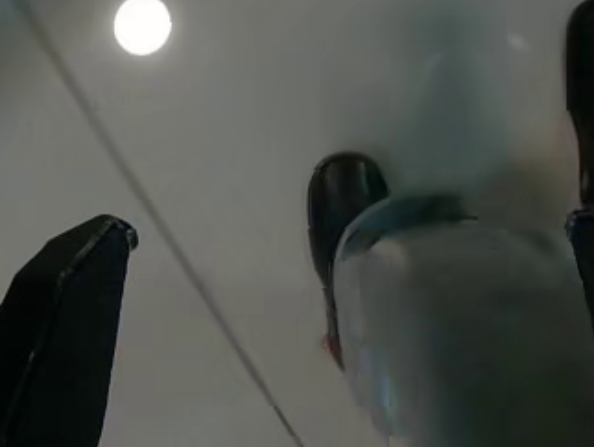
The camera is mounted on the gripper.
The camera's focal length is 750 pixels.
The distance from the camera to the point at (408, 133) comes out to 24.9 inches.
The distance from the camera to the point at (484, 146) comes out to 25.1 inches.
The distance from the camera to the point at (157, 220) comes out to 24.7 inches.
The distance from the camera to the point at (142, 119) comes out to 23.9 inches.
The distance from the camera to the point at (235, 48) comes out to 23.6 inches.
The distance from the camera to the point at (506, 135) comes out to 25.0 inches.
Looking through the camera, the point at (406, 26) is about 23.8 inches away.
